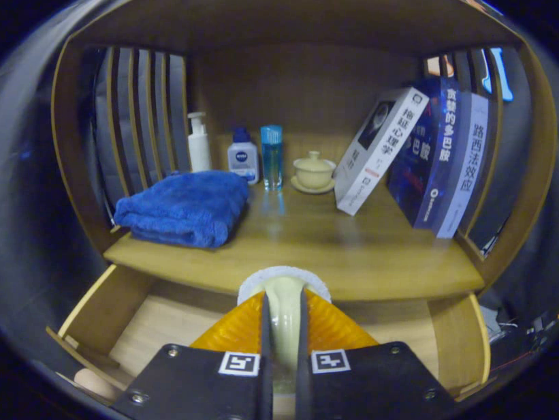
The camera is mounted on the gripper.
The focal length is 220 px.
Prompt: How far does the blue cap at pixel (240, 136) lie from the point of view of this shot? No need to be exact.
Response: 41 cm

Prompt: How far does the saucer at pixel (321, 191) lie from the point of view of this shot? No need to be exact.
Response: 41 cm

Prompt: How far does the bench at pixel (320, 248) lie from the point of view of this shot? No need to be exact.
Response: 28 cm

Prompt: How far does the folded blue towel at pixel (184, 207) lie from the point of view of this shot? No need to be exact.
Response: 26 cm

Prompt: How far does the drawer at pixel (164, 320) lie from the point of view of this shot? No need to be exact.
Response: 29 cm

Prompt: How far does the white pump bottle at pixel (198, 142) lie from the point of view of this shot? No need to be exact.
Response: 41 cm

